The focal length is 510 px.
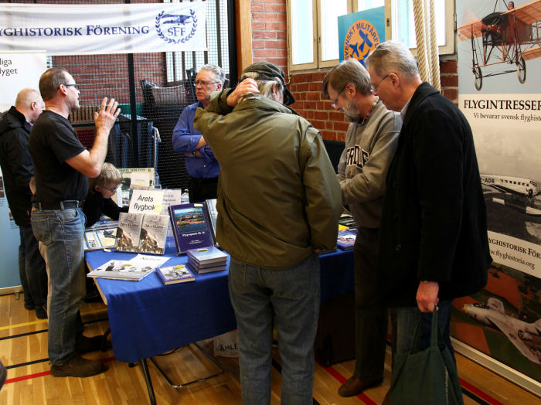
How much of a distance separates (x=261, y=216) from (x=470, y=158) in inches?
30.7

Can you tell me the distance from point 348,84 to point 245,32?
2514 mm

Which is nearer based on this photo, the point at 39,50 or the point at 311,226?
the point at 311,226

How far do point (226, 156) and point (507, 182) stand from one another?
1.46 meters

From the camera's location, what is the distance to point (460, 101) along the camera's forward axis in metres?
2.80

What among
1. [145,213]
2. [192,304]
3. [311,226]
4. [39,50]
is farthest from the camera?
[39,50]

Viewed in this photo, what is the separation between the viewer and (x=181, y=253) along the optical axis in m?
2.76

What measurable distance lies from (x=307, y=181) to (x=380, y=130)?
54 cm

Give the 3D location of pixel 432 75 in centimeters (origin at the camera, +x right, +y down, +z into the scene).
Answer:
(80, -63, 254)

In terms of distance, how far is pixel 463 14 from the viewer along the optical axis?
105 inches

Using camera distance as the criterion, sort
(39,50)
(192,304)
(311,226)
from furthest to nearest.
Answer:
(39,50), (192,304), (311,226)

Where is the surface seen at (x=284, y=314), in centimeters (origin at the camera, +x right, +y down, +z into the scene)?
(6, 46, 211)

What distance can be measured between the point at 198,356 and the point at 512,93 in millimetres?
2284

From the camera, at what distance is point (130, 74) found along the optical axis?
14.6 feet

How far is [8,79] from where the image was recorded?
161 inches

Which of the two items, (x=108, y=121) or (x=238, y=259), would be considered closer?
(x=238, y=259)

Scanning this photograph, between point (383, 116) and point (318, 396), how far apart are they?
146 cm

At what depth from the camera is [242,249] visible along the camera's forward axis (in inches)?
80.4

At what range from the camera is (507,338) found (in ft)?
8.80

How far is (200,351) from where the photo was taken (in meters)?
3.21

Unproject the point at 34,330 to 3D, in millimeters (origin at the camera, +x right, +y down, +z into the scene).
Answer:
(-1682, 911, 3652)

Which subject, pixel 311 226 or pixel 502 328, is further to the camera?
pixel 502 328

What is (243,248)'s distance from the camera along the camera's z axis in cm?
204
